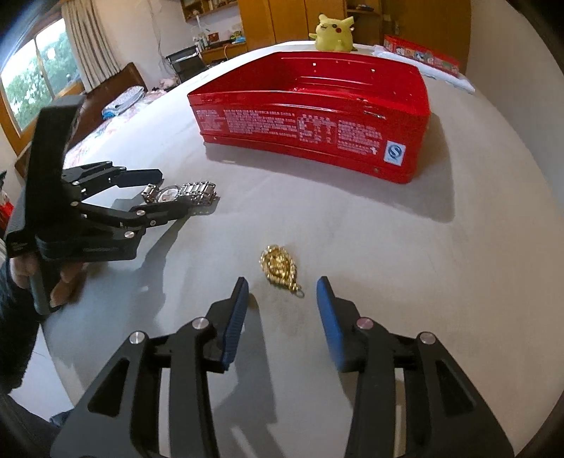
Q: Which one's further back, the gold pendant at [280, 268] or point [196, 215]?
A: point [196, 215]
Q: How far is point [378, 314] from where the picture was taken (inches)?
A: 4.4in
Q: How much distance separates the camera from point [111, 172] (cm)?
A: 16.0cm
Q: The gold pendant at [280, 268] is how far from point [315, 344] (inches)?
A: 2.0in
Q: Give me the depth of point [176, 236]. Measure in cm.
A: 16.3cm
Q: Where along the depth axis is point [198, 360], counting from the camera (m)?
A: 0.056m
